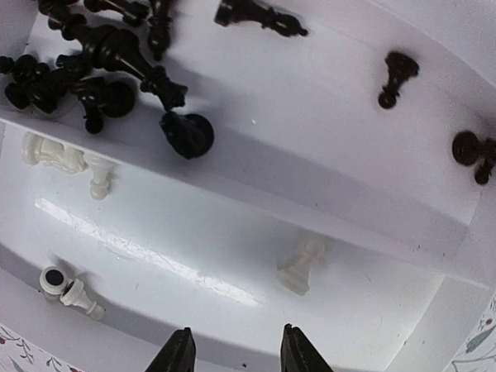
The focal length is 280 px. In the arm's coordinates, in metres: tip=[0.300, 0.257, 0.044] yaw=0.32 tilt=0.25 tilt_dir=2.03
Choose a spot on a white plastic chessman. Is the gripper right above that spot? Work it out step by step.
White plastic chessman: at (294, 270)
Going straight down, the gripper lands at: (238, 294)
Gap right in the picture ≈ 0.025 m
Gap up in the picture ≈ 0.012 m
Picture right, in the arm's axes = (cos(yaw), sin(yaw)) = (cos(0.32), sin(0.32)) = (0.949, 0.315)
Picture up, in the arm's axes = (-sin(yaw), cos(yaw)) = (-0.315, 0.949)
Move = gap right * picture right + gap up * picture up = 0.025 * (0.949, 0.315) + 0.012 * (-0.315, 0.949) = (0.020, 0.019) m
Goal = tip + move = (0.300, 0.257) + (0.020, 0.019) = (0.320, 0.276) m
Distance to move = sqrt(0.020^2 + 0.019^2) = 0.028 m
Lined up (within 0.02 m)? 0.028 >= 0.02, so no
